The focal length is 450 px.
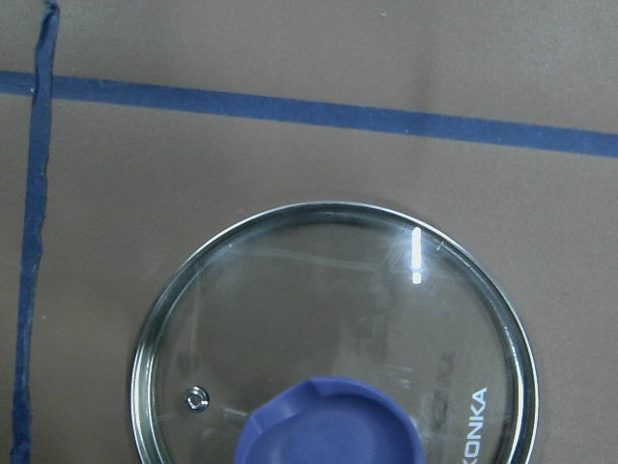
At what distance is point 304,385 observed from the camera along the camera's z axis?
147mm

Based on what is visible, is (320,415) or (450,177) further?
(450,177)

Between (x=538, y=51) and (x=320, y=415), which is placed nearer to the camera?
(x=320, y=415)

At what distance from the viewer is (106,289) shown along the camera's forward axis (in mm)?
199

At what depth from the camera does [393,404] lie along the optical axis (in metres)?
0.146

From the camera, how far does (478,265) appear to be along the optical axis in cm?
19.1

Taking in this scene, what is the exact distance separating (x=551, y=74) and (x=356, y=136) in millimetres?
85

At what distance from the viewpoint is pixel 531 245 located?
19.2 centimetres

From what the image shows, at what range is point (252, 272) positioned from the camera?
0.643ft

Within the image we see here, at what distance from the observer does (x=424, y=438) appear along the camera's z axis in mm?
197

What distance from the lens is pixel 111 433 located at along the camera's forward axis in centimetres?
20.4

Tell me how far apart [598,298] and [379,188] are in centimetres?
10.5

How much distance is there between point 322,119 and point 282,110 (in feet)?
0.057

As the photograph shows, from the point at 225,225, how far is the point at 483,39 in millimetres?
134

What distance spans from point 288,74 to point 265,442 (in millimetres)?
143

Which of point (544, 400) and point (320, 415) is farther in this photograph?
point (544, 400)

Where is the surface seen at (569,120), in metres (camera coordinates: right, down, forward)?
(0.109, -0.048, 0.188)

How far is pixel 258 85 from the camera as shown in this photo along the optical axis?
19.1 cm

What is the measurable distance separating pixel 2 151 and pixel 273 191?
121 mm

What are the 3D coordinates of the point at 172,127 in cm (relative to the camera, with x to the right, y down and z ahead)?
(-5.9, -4.6, 19.4)

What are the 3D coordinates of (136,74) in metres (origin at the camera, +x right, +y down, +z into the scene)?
(-0.074, -0.069, 0.193)
